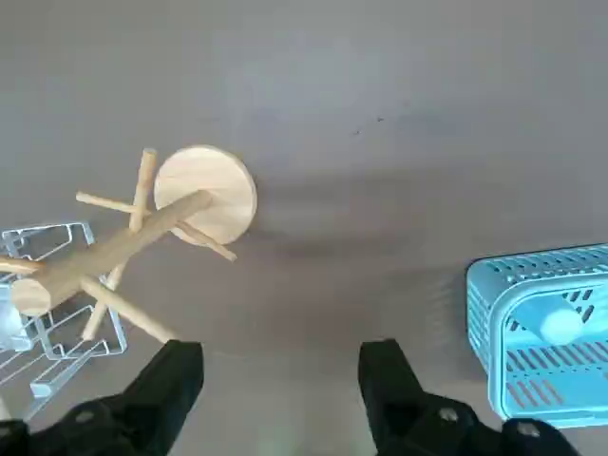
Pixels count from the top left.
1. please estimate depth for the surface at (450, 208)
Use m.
Estimated at 0.538 m.
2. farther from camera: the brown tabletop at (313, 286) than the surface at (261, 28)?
Yep.
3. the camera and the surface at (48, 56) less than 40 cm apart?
Nope.
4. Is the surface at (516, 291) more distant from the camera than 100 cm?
Nope.
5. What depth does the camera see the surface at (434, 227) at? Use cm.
Approximately 54.6 cm.
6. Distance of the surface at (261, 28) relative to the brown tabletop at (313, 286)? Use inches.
14.7 in or so.
